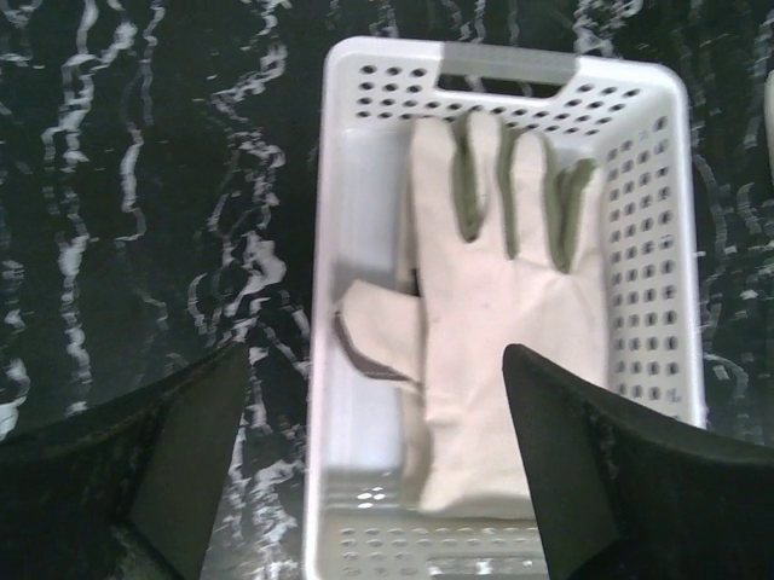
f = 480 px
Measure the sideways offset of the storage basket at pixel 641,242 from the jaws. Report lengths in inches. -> Measured sideways from the fingers, the position of the storage basket at pixel 641,242 is 6.6 in to the right.
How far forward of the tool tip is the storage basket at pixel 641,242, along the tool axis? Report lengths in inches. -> Looking down the gripper's axis, the fingertips are behind the storage basket at pixel 641,242 by 5.4 in.
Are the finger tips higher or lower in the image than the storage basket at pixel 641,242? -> The finger tips are lower in the image.
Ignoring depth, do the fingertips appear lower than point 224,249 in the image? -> Yes.
